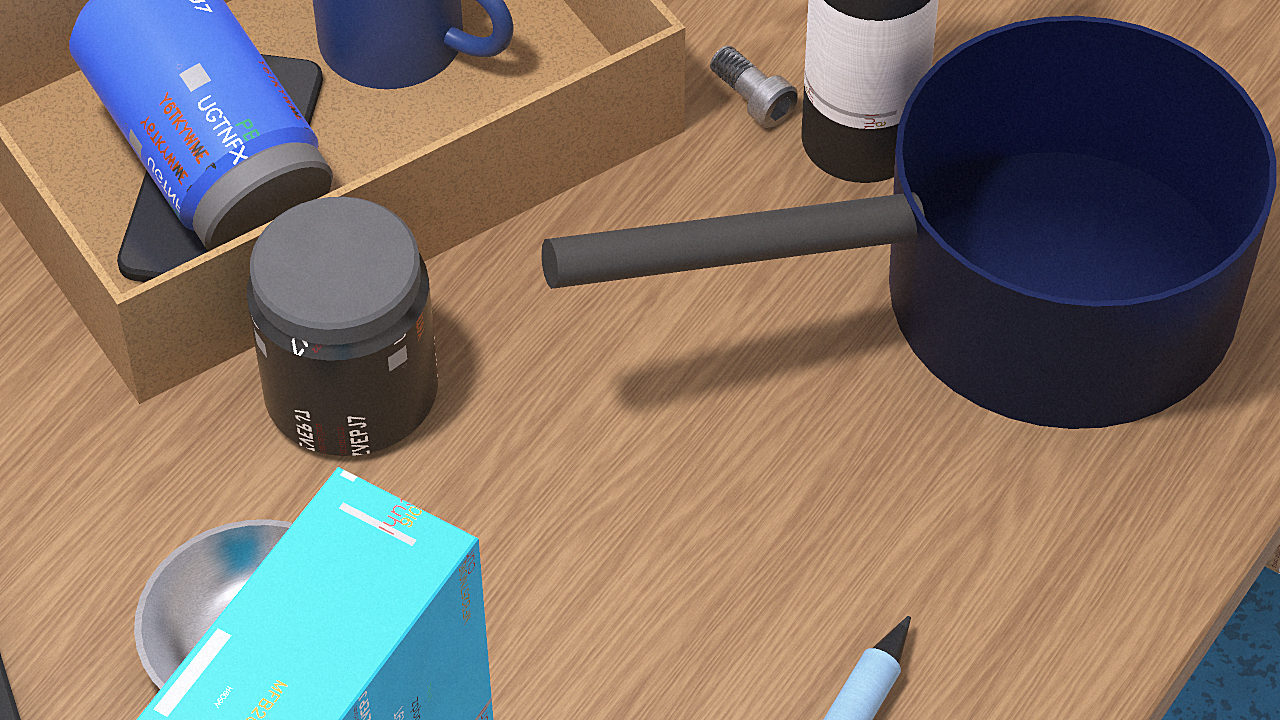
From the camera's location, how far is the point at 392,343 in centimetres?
139.4

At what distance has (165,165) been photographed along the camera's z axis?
147.0 centimetres

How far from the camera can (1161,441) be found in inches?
57.35

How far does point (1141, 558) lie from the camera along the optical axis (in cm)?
141.9

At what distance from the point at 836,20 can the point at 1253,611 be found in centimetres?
84.6

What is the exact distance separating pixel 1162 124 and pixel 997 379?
0.163 m

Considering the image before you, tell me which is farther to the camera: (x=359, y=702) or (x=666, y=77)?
(x=666, y=77)

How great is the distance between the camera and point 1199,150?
1507 mm

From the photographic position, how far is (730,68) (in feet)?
5.150

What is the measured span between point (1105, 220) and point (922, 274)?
0.447 feet

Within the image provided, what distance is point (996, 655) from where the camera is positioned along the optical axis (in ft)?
4.559

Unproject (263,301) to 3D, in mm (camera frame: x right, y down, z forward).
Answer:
(-163, -25, 1385)

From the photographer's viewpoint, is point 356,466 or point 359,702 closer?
point 359,702

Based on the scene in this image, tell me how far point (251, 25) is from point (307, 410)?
26.9cm

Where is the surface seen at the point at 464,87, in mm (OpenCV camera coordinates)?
(-87, -135, 1582)

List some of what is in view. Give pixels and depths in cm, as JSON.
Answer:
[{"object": "pot", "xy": [1040, 207], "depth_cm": 153.4}, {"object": "bolt", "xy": [756, 87], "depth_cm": 156.0}]

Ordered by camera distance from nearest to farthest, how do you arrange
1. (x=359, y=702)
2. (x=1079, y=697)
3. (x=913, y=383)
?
1. (x=359, y=702)
2. (x=1079, y=697)
3. (x=913, y=383)

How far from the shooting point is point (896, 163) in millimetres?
1434
